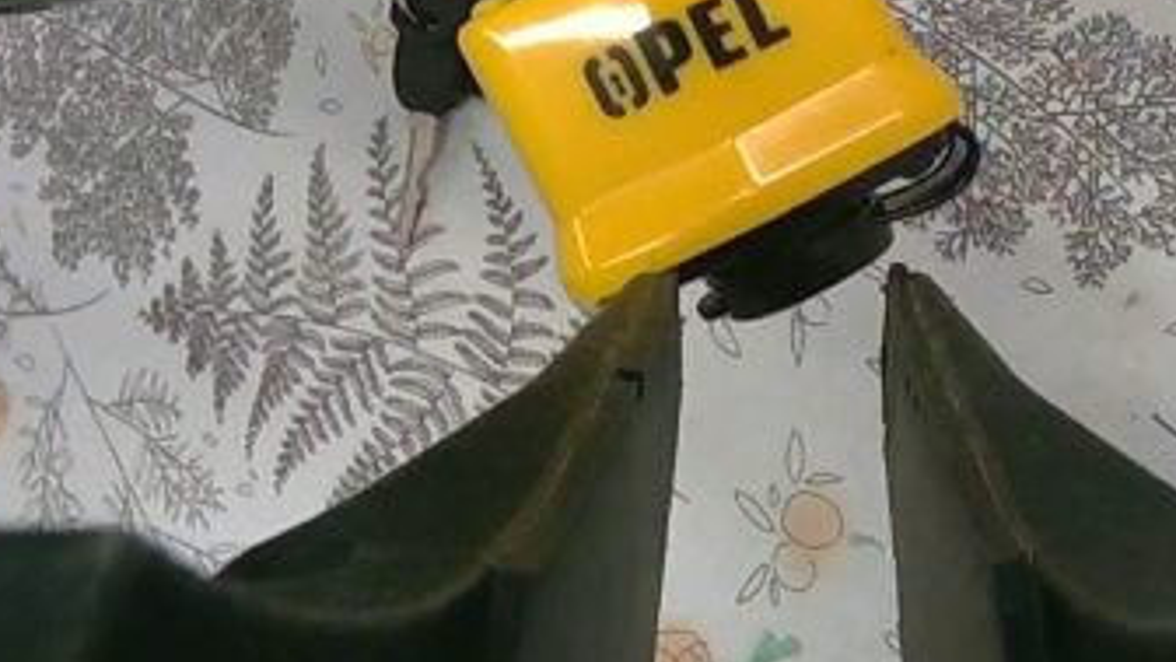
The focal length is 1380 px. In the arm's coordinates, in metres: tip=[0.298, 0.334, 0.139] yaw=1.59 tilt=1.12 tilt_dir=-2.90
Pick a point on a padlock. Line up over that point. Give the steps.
Padlock: at (705, 75)
Where the gripper would land: (819, 313)
Error right in the image ≈ -0.006 m
Error up in the image ≈ 0.024 m
Image right, in the arm's axes = (cos(yaw), sin(yaw)) = (cos(1.59), sin(1.59)) = (-0.019, 1.000)
Image up, in the arm's axes = (-sin(yaw), cos(yaw)) = (-1.000, -0.019)
Move = error right × image right + error up × image up = -0.006 × (-0.019, 1.000) + 0.024 × (-1.000, -0.019) = (-0.024, -0.006) m
New position = tip + move = (0.298, 0.334) + (-0.024, -0.006) = (0.274, 0.328) m
Distance to move = √((-0.024)² + (-0.006)²) = 0.025 m
Lined up to begin with (within 0.02 m)? 0.025 ≥ 0.02, so no
